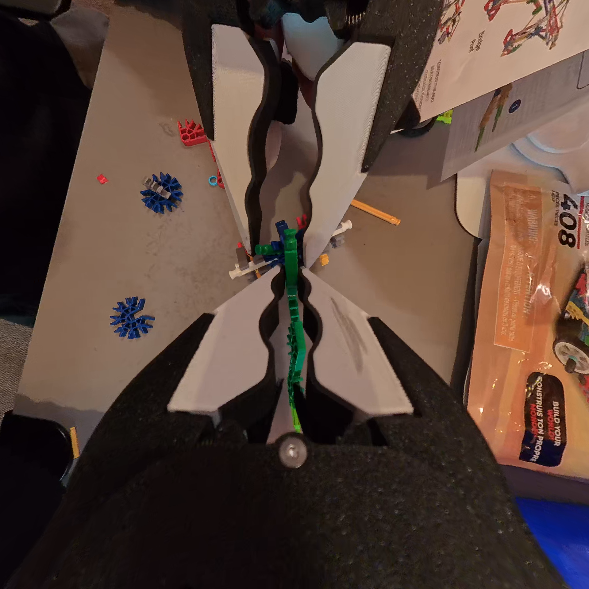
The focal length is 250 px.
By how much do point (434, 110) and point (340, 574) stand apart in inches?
7.28

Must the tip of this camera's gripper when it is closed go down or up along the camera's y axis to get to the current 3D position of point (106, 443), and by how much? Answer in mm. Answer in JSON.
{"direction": "down", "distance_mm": 49}

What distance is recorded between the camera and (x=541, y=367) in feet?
0.656

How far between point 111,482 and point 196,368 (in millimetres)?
30

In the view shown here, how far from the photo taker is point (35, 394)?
8.85 inches

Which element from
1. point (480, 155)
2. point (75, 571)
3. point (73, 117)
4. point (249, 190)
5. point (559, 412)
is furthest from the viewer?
point (73, 117)

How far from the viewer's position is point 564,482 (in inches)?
8.10

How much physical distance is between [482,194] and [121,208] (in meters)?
0.342

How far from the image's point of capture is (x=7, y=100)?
0.803ft

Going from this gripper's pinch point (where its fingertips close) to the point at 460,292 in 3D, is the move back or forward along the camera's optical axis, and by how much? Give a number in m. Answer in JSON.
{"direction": "forward", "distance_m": 0.072}

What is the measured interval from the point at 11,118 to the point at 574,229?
0.542 m

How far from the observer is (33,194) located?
26.5cm

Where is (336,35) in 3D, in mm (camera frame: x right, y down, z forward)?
(16, -98, 94)

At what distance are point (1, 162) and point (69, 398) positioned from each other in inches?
9.29

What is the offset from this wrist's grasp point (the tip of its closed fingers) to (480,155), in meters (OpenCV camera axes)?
(0.129, -0.082, 0.019)

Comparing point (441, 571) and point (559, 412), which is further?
point (559, 412)

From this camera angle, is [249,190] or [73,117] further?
[73,117]

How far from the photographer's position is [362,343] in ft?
0.275

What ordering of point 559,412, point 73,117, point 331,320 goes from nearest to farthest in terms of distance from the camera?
1. point 331,320
2. point 559,412
3. point 73,117

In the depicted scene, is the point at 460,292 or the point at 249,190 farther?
the point at 460,292

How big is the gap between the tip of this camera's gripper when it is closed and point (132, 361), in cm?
18.3

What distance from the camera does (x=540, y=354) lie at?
0.200 meters

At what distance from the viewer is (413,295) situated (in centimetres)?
22.6

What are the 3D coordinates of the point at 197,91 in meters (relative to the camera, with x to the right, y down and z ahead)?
(-0.044, -0.092, 0.112)

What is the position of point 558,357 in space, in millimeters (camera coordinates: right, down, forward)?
(217, 52, 203)

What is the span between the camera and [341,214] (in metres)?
0.126

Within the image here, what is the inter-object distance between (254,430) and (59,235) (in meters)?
0.263
